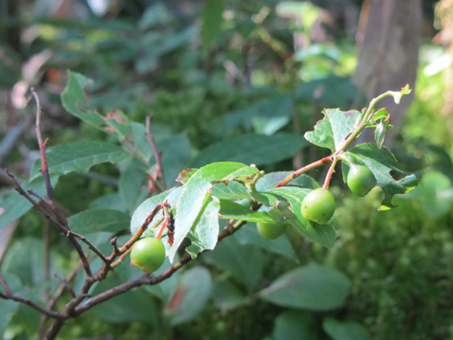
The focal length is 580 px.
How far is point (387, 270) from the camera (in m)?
0.28
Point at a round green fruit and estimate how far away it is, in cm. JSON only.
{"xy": [148, 254], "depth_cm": 13.6}
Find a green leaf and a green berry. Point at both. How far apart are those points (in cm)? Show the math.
Green leaf: pixel (252, 149), depth ≈ 22.5 cm
Green berry: pixel (318, 205), depth ≈ 13.8 cm
Difference across the image ≈ 2.0 cm
Depth difference = 22.5 − 13.8 = 8.7 cm
Distance = √(difference across the image² + depth difference²) = √(2.0² + 8.7²) = 8.9 cm
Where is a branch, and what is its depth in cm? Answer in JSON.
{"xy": [155, 151], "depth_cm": 19.8}
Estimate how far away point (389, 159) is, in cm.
14.8
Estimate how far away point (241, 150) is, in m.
0.23
